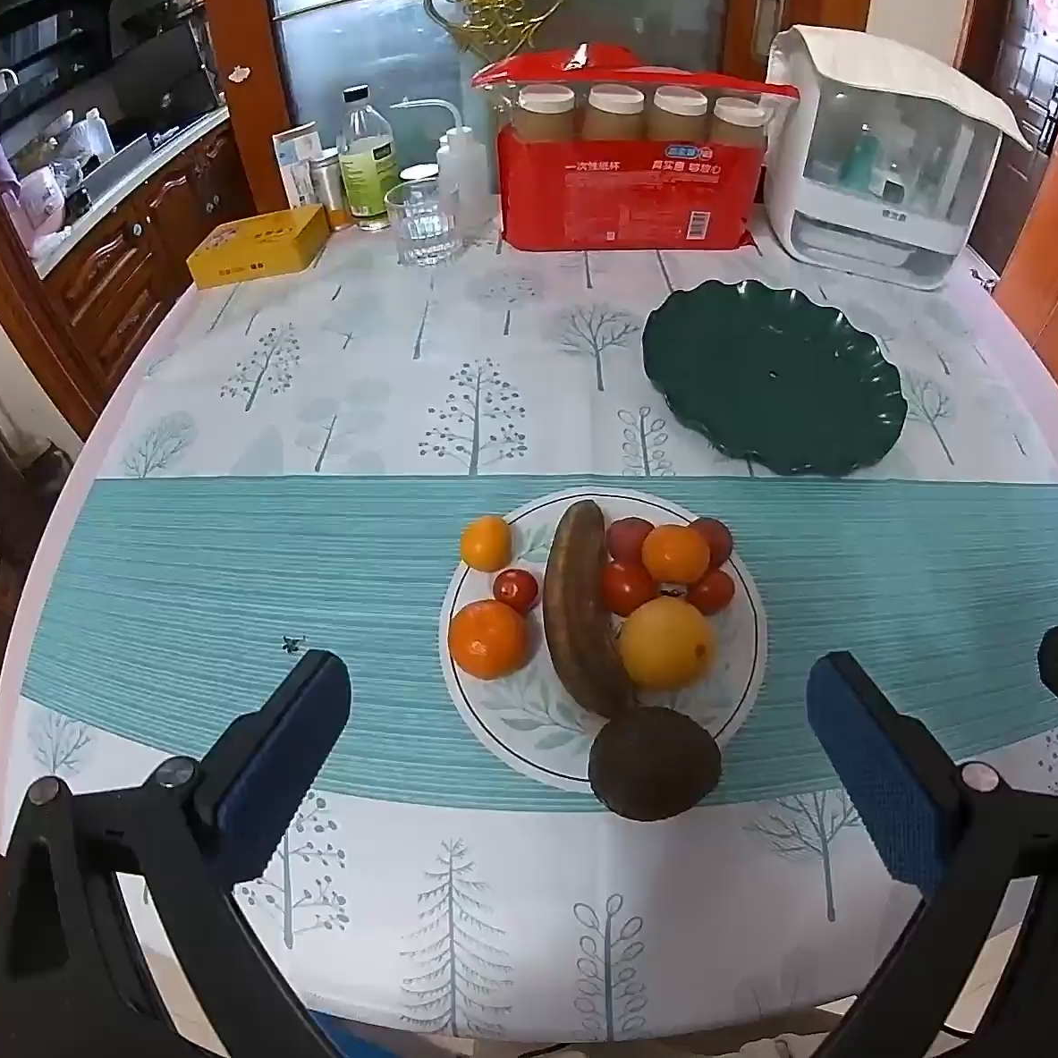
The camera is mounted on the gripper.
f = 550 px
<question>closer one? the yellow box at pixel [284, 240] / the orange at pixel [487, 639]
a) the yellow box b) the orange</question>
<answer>b</answer>
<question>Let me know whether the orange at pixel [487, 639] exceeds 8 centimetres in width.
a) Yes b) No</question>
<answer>b</answer>
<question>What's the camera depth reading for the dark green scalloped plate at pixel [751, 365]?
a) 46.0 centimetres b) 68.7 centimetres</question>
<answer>a</answer>
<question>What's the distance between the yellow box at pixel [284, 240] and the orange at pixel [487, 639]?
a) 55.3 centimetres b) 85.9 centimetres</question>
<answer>a</answer>
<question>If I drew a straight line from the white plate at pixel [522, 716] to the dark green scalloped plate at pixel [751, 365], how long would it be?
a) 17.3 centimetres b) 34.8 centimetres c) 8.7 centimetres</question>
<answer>b</answer>
